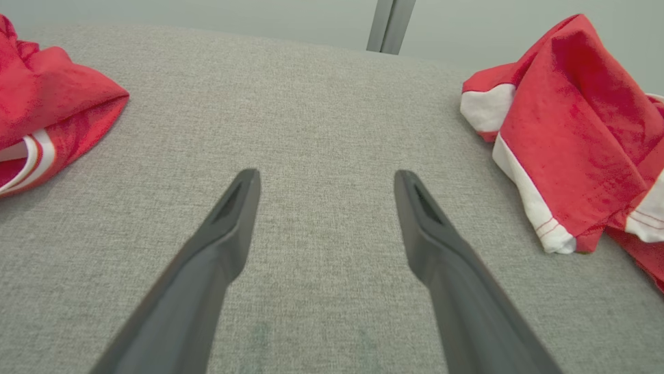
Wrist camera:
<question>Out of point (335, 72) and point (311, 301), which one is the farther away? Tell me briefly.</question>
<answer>Point (335, 72) is further away.</answer>
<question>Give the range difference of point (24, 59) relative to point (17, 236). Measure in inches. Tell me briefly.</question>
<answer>Roughly 1.5 inches farther from the camera.</answer>
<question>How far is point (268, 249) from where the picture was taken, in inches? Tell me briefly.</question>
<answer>7.1 inches, roughly.</answer>
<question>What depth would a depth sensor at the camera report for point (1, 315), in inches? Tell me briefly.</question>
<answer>The depth is 5.3 inches.</answer>
